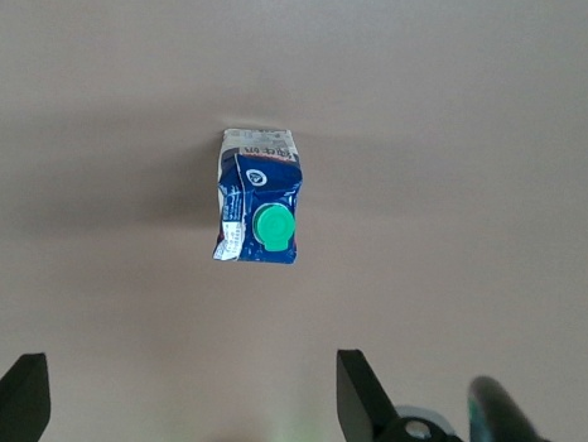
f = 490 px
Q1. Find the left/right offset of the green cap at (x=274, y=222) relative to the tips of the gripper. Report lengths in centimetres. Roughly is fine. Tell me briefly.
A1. My estimate is 5 cm to the right.

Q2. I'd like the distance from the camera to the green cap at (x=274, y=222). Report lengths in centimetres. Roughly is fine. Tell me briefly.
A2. Its depth is about 37 cm.

